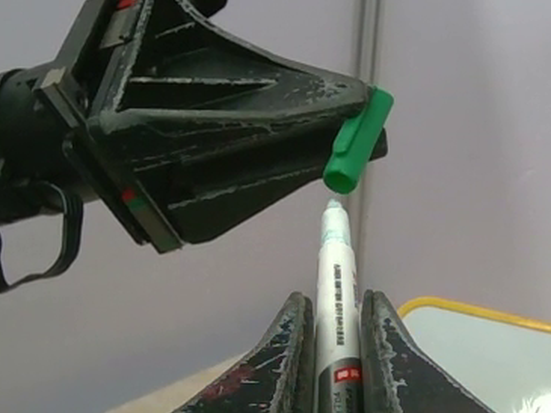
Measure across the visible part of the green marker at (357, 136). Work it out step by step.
Physical size ≈ 3.6 cm
Endpoints: (333, 191), (379, 89)
Size in pixels = sqrt((379 - 333)^2 + (191 - 89)^2) = 112 px
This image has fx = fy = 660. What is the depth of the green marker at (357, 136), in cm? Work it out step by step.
Depth = focal length * physical size / size in pixels = 660 * 3.6 / 112 = 21.2 cm
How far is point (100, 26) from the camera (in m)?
0.243
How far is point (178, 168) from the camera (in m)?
0.227
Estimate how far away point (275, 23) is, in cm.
80.3
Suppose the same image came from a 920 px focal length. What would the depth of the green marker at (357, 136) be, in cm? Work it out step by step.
Depth = focal length * physical size / size in pixels = 920 * 3.6 / 112 = 29.6 cm
